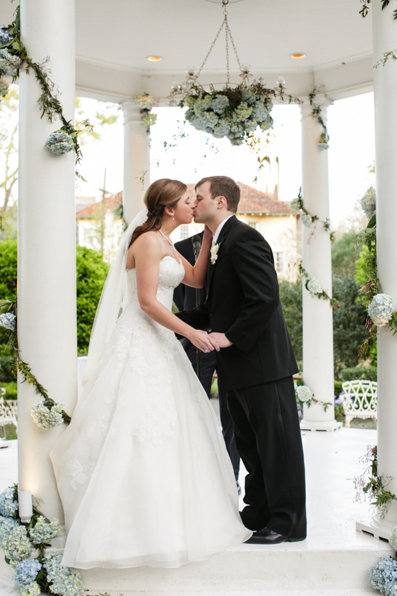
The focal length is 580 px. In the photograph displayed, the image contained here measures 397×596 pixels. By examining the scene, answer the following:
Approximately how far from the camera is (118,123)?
52.9 ft

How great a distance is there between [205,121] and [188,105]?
22 centimetres

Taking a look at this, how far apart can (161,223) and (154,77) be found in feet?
11.9

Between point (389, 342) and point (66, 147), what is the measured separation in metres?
2.35

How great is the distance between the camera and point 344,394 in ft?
29.1

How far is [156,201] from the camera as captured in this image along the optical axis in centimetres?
393

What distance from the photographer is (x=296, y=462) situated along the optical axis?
3.61m

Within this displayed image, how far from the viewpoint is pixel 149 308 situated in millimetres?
3711

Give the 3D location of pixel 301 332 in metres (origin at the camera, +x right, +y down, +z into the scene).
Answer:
(2.21, 0.75, 12.44)

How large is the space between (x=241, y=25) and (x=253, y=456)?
407 centimetres

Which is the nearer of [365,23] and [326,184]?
[365,23]

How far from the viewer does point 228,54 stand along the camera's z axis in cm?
622

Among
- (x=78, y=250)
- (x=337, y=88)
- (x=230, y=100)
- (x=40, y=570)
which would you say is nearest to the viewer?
(x=40, y=570)

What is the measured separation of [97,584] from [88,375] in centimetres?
128

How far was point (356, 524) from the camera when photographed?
3.83 metres

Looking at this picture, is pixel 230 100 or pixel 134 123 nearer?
pixel 230 100

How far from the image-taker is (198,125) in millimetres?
5223

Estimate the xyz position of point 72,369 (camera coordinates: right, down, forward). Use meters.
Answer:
(-0.81, 0.46, 3.75)

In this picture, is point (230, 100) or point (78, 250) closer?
point (230, 100)

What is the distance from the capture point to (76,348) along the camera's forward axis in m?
3.77

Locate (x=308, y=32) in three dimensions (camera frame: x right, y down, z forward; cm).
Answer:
(110, -264, 573)

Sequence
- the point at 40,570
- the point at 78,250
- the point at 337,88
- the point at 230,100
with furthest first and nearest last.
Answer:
the point at 78,250 → the point at 337,88 → the point at 230,100 → the point at 40,570

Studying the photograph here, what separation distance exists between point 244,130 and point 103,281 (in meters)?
6.80
